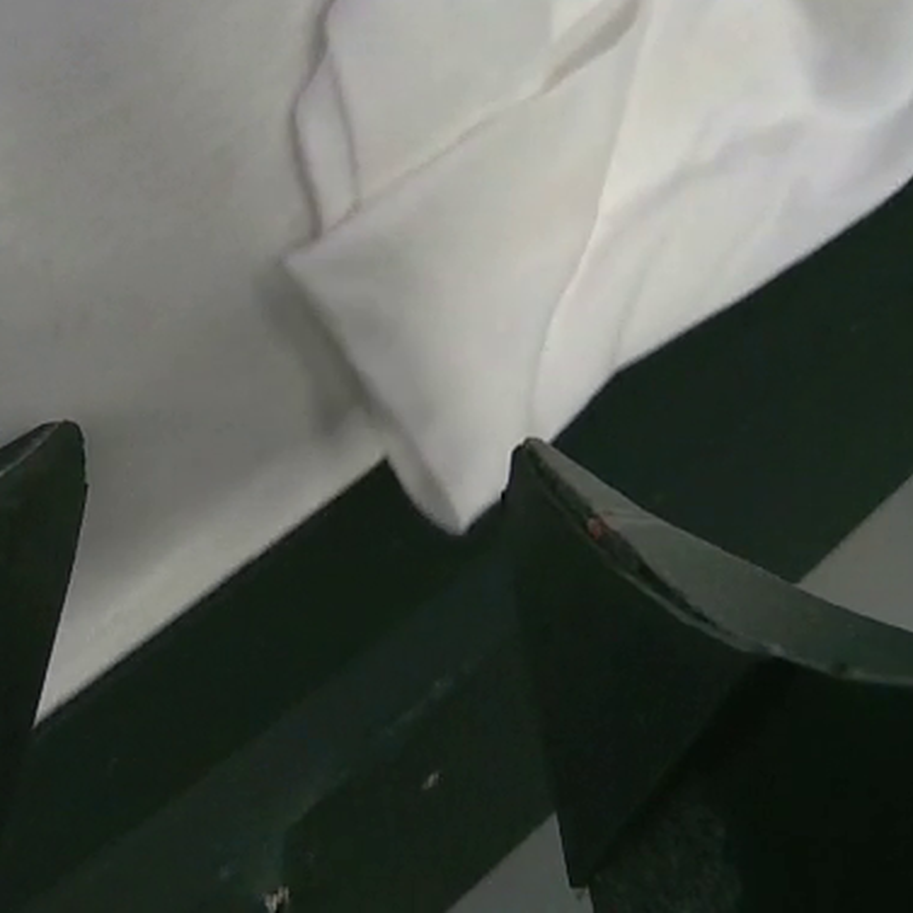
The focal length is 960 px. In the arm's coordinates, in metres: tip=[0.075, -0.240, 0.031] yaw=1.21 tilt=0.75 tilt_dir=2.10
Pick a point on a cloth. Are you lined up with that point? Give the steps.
Cloth: pixel (674, 3)
Going straight down, the gripper lands at: (236, 408)
Gap right in the image: about 0.093 m
Gap up in the image: about 0.068 m
Image right, in the arm's axes = (cos(yaw), sin(yaw)) = (cos(1.21), sin(1.21)) = (0.353, 0.936)
Image up, in the arm's axes = (-sin(yaw), cos(yaw)) = (-0.936, 0.353)
Move = gap right * image right + gap up * image up = 0.093 * (0.353, 0.936) + 0.068 * (-0.936, 0.353) = (-0.031, 0.111) m
Goal = tip + move = (0.075, -0.240) + (-0.031, 0.111) = (0.044, -0.129) m
Distance to move = sqrt((-0.031)^2 + 0.111^2) = 0.115 m
Lined up (within 0.02 m)? 0.115 >= 0.02, so no
